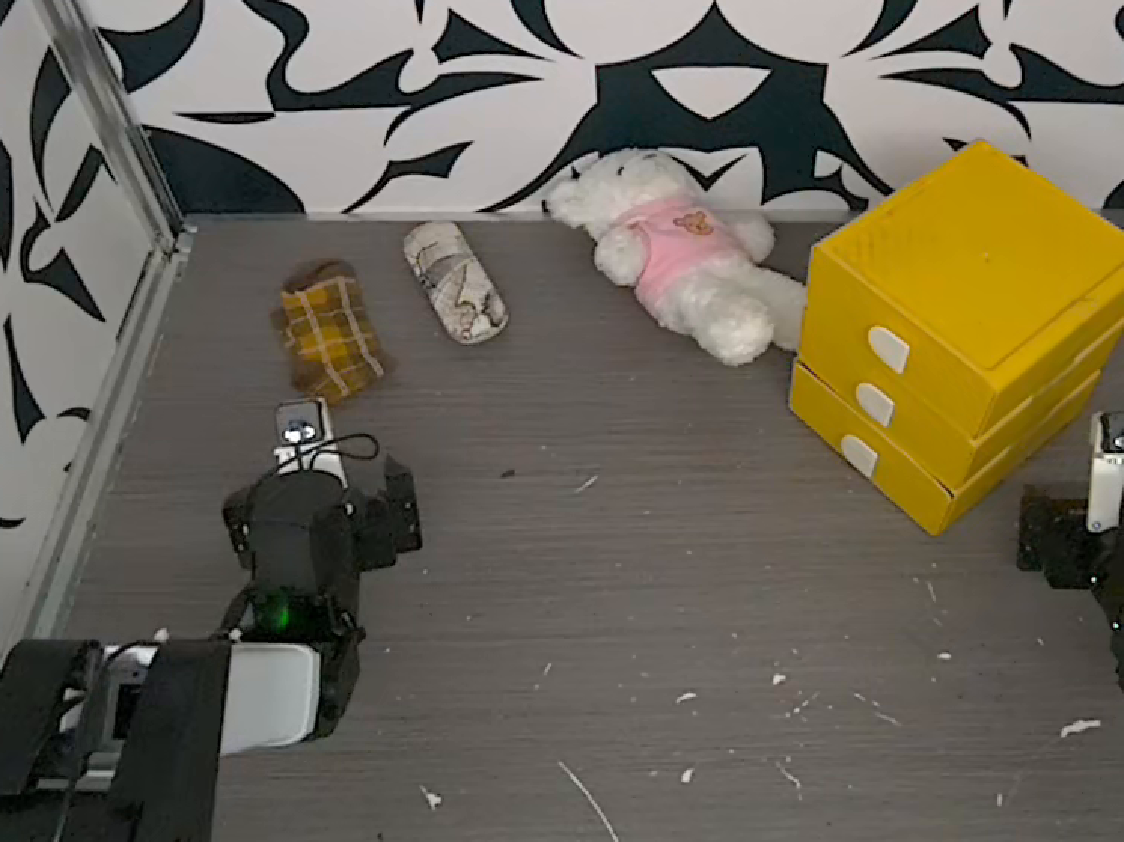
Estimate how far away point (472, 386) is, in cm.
108.3
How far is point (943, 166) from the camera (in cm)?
96.9
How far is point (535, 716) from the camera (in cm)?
90.0
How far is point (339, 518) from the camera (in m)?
0.74
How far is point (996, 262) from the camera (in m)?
0.90
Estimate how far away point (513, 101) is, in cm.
115.8
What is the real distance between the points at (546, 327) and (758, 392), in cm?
21.8
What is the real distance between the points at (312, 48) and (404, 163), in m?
0.16
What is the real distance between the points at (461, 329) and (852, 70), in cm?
46.2
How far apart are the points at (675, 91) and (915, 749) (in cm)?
65.1
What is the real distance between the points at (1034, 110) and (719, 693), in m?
0.68
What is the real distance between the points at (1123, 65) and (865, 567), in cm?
56.8
